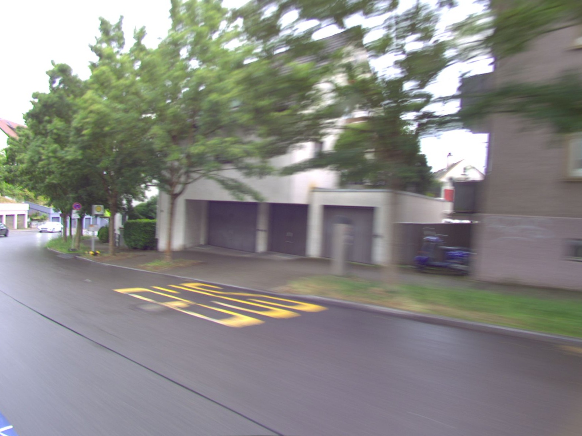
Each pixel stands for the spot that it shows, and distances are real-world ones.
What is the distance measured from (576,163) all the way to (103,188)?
66.7ft

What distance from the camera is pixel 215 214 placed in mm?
19562

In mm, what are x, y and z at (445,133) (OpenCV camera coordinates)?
(3268, -1749, 7992)

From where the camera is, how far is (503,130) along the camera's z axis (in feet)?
31.9

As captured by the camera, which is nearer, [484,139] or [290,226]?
[484,139]

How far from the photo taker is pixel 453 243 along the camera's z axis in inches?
465

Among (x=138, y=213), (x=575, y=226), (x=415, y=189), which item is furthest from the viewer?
(x=138, y=213)

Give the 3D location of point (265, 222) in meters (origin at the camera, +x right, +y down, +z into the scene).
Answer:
(-1.21, 0.20, 16.87)

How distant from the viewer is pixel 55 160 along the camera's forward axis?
13599 mm

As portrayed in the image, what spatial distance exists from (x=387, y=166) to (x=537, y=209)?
13.1 feet

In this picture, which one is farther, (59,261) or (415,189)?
(59,261)

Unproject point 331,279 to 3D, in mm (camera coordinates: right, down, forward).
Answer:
(1113, 1650, 10167)

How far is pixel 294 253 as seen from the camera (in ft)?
52.7

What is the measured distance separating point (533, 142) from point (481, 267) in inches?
128

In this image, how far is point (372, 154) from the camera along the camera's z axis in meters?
9.13

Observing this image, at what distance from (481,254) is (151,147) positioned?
11.0m

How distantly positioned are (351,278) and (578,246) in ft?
17.5

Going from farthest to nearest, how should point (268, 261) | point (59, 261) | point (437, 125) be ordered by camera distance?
point (59, 261) → point (268, 261) → point (437, 125)

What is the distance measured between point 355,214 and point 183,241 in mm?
9635

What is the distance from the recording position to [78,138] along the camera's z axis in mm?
13706

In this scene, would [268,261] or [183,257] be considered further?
[183,257]

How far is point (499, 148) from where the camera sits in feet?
32.0

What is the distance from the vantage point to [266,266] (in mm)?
13760
